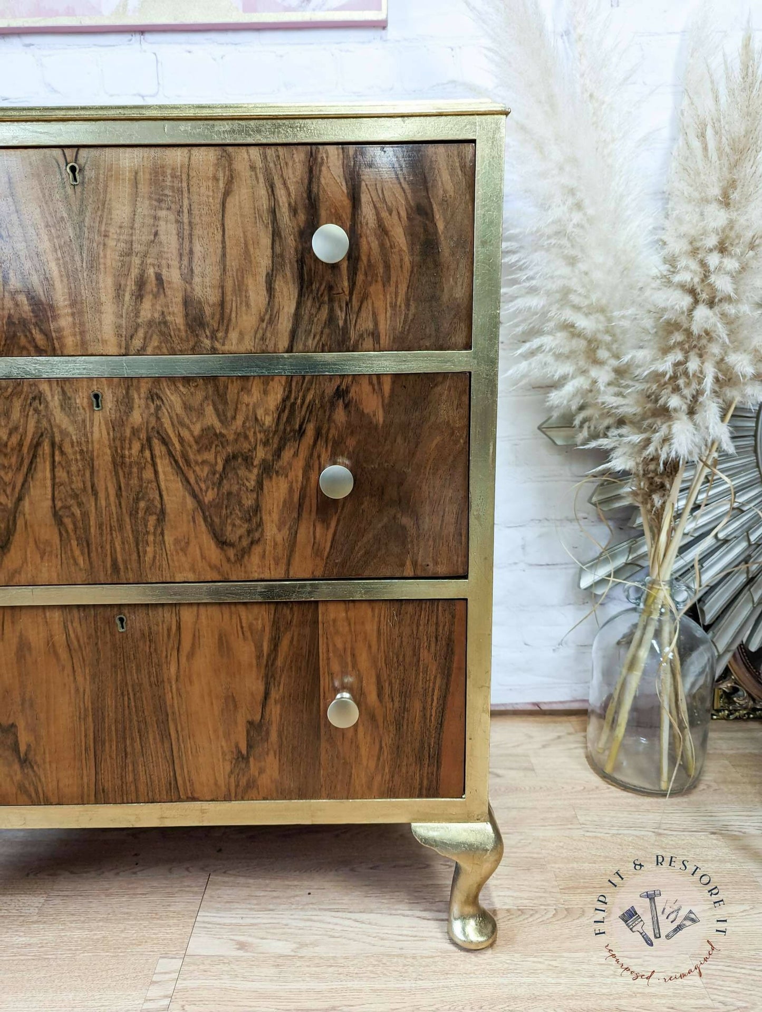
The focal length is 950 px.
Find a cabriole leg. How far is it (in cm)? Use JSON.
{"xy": [468, 874], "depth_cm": 93.9}
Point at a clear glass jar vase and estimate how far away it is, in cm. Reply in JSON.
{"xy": [652, 694], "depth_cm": 117.9}
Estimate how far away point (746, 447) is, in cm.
125.0
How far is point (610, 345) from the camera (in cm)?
110.1
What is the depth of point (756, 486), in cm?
126.0
